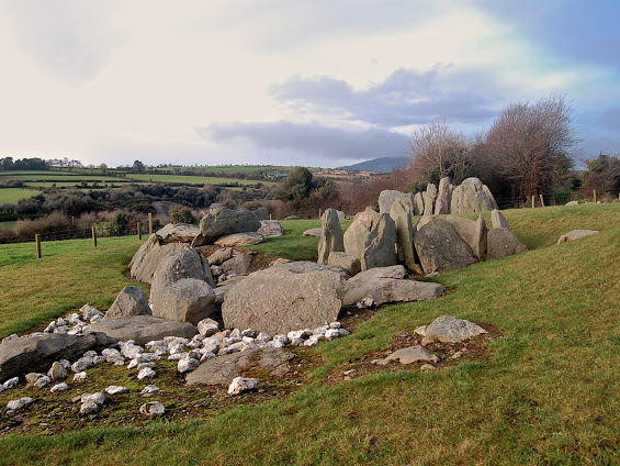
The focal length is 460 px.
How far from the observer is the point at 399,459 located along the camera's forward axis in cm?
532

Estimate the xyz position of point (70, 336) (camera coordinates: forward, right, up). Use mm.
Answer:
(10227, -5366, -2327)

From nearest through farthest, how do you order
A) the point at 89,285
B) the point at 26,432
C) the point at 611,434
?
the point at 611,434
the point at 26,432
the point at 89,285

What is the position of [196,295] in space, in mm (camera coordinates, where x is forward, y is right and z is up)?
(13110, -3229, -1771)

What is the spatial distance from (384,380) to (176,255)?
12.0 metres

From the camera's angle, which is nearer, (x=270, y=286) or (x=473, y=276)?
(x=270, y=286)

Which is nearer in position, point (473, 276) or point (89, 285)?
point (473, 276)

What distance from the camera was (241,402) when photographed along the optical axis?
7354 mm

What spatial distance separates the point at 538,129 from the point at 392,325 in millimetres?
46963

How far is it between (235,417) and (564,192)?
52.0m

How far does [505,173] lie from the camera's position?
4910 centimetres

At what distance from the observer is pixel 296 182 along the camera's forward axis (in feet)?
207

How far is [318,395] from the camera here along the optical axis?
7.08 m

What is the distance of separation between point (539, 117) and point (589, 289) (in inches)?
1788

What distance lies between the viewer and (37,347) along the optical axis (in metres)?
9.51

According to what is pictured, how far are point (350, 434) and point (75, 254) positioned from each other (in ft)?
77.2

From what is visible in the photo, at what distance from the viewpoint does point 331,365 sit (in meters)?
8.58

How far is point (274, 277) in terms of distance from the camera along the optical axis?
42.5 feet

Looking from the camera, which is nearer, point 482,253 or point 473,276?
point 473,276

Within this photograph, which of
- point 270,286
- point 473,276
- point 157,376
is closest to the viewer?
point 157,376

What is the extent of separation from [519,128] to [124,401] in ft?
169

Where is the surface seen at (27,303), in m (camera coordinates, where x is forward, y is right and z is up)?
(15.96, -9.89, -2.48)

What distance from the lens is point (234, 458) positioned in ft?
18.5
